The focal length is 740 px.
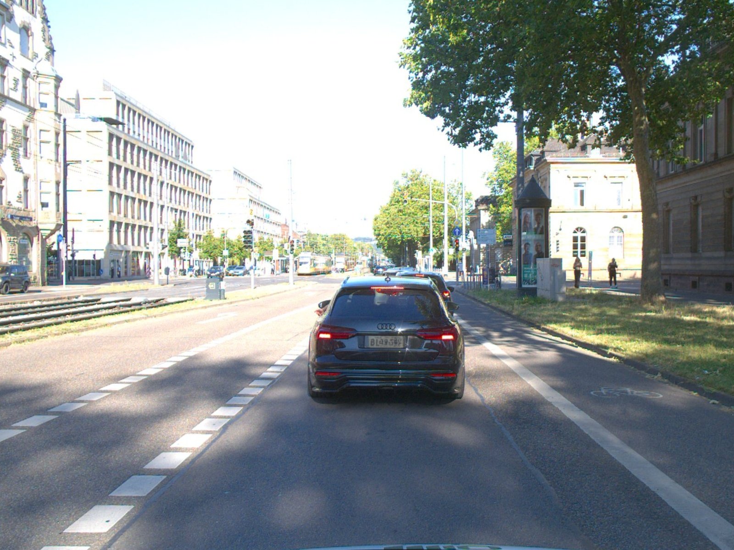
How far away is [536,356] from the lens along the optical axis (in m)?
13.4

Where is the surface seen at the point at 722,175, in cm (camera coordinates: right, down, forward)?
(1489, -398, 3029)

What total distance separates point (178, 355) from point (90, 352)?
1.66 metres

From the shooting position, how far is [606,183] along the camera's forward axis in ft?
217

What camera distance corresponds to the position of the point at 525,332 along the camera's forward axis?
18.8m

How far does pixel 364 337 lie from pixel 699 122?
30.8m

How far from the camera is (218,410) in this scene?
8268 mm

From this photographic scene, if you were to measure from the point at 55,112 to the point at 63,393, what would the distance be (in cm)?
5409

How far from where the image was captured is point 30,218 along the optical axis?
5532 cm

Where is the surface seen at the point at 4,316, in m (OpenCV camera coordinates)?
(-11.62, 1.26, 24.39)

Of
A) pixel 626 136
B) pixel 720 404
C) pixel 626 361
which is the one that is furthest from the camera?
pixel 626 136

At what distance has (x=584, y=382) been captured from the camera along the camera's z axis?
33.5 ft

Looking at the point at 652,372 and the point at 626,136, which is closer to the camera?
the point at 652,372

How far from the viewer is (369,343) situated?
8238mm

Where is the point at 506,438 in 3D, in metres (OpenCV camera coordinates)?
(1.28, 1.44, 6.77)

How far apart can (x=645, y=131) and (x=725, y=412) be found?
23.2 meters

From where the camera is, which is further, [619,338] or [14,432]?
[619,338]

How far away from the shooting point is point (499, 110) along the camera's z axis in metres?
27.0

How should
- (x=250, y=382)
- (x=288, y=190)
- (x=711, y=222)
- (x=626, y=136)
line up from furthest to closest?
(x=288, y=190)
(x=711, y=222)
(x=626, y=136)
(x=250, y=382)

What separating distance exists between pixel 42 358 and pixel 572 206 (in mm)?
59552

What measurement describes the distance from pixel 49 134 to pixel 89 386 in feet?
174

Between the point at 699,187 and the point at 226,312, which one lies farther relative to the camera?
the point at 699,187

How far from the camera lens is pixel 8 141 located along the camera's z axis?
52378mm
